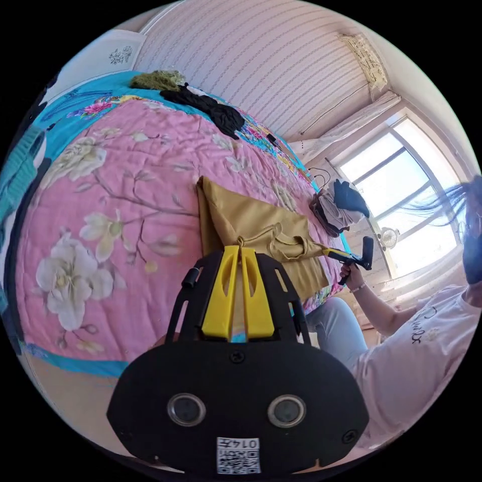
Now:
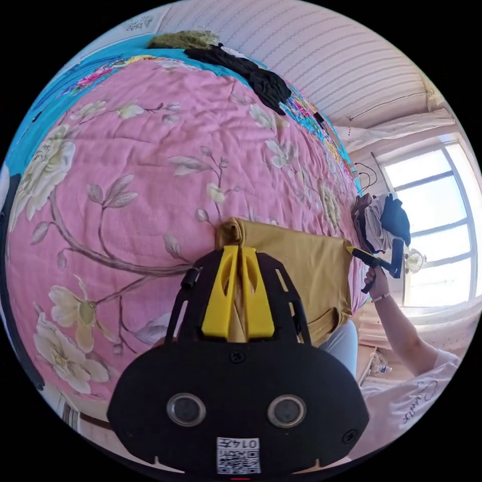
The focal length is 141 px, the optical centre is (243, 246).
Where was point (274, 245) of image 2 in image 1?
[238, 209]
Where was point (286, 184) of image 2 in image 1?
[243, 181]
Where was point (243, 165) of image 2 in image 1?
[211, 169]
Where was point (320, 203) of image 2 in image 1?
[274, 195]
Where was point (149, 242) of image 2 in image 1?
[163, 197]
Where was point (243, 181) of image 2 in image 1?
[213, 177]
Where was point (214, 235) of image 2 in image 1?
[199, 199]
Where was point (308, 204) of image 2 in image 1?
[263, 194]
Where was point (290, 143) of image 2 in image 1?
[244, 157]
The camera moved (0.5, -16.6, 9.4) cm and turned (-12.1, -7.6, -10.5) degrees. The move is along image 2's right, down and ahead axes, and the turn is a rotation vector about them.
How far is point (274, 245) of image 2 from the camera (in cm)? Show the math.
In image 1: (238, 209)
Lens distortion: small
Without the rotation = (238, 209) rotated by (12.1, 7.6, 10.5) degrees = (267, 176)
Disparity in y = 176 - 245 = -69 px
Pixels from centre = 176 - 246 = -70 px
Depth = (focal length * move down - pixels from centre * move ahead) / disparity = (141 * (-16.6) - (-70) * 9.4) / (-69) = (-2340.6 - (-658)) / (-69) = -1682.6 / (-69) = 24.4 cm
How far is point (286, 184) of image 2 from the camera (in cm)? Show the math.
In image 1: (243, 181)
Lens distortion: too large to triangulate
Estimated depth ~ 32.6 cm
